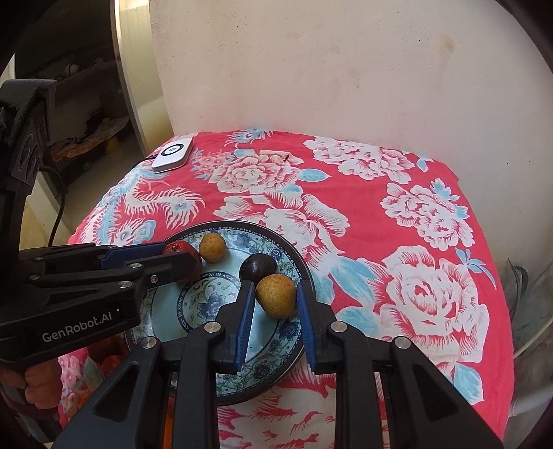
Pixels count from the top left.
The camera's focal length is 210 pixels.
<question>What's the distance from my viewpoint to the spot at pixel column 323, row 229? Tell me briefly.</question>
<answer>Depth: 19.4 centimetres.</answer>
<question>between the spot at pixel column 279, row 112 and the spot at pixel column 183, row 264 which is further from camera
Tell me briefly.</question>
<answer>My answer is the spot at pixel column 279, row 112.</answer>
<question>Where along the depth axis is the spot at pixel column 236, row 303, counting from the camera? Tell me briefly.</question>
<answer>It's roughly 9.4 centimetres from the lens.</answer>
